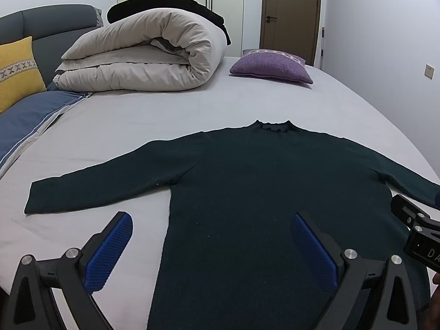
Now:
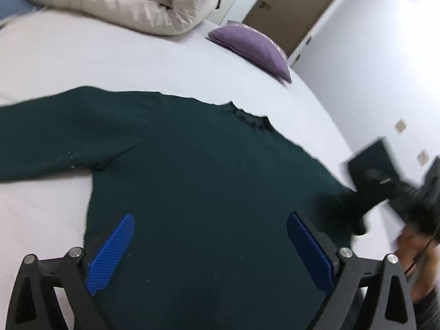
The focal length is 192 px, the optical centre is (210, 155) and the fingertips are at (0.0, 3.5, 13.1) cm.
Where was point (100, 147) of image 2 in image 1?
[172, 171]
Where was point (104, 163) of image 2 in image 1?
[176, 179]
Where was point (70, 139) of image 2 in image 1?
[152, 171]
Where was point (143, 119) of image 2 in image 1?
[195, 151]
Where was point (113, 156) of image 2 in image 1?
[181, 174]
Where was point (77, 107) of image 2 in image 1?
[150, 154]
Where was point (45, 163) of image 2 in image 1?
[140, 186]
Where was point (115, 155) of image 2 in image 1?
[182, 173]
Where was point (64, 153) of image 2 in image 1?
[150, 179]
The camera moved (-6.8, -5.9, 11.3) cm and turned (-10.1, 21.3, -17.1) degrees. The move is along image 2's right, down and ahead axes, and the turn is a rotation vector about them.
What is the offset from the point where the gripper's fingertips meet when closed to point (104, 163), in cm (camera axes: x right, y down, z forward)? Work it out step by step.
Same point in image 1: (176, 179)
Lens distortion: noticeable, but triangulation still works here
With the camera's turn undone = (176, 179) rotated by (10.1, -21.3, 17.1) degrees = (93, 122)
Parallax in y = 122 − 163 = -41 px
Pixels from centre = 122 − 155 = -33 px
Depth = (focal length × move down − pixels from centre × move ahead) / parallax = (192 × (-5.9) − (-33) × 11.3) / (-41) = (-1132.8 − (-372.9)) / (-41) = -759.9 / (-41) = 18.5 cm
Right of the camera ≈ -11.4 cm
Down from the camera ≈ 0.8 cm
From the fingertips = (right, down, depth) − fingertips = (-11.4, 0.8, 18.5) − (0.0, 3.5, 13.1) = (-11.4, -2.7, 5.4) cm
Would the fingertips close on that exact spot? no
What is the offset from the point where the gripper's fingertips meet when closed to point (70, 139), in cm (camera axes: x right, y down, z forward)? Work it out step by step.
Same point in image 1: (152, 171)
Lens distortion: too large to triangulate
Depth ≈ 17.4 cm
Right of the camera ≈ -15.8 cm
Down from the camera ≈ -1.9 cm
From the fingertips = (right, down, depth) − fingertips = (-15.8, -1.9, 17.4) − (0.0, 3.5, 13.1) = (-15.8, -5.4, 4.3) cm
Would the fingertips close on that exact spot? no
